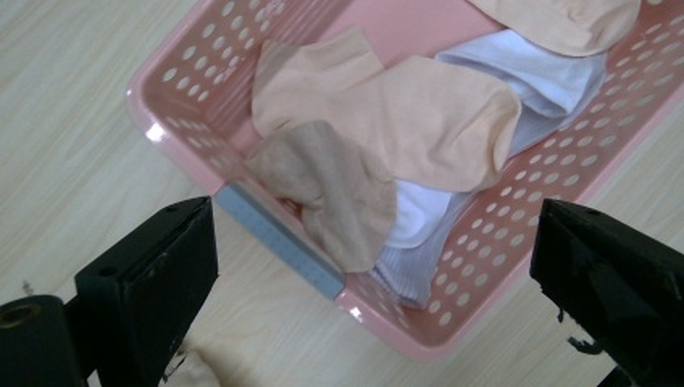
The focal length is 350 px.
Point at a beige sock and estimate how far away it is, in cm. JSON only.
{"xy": [312, 166], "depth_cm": 19.4}
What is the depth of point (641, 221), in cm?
27.6
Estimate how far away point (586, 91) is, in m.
0.230
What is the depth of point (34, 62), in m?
0.239
